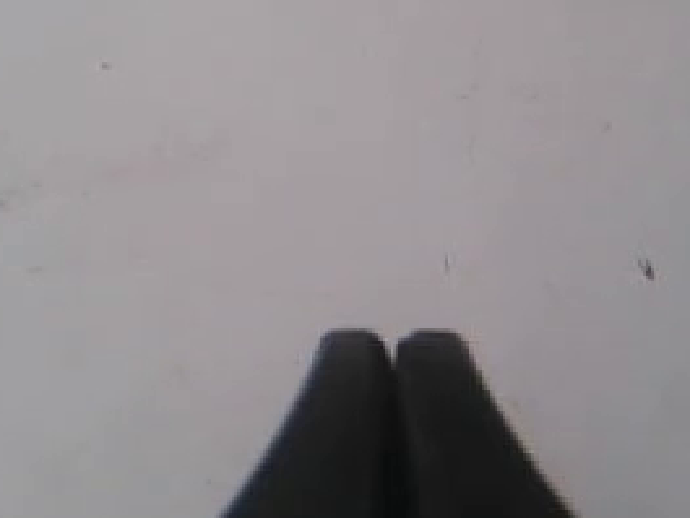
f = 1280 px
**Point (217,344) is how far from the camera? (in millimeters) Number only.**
237

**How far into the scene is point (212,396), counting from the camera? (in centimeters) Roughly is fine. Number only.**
23

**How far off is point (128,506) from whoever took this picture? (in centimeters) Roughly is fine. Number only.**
22

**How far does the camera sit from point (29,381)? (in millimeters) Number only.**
230

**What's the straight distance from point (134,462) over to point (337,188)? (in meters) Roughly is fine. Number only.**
0.07

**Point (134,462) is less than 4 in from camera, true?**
Nope

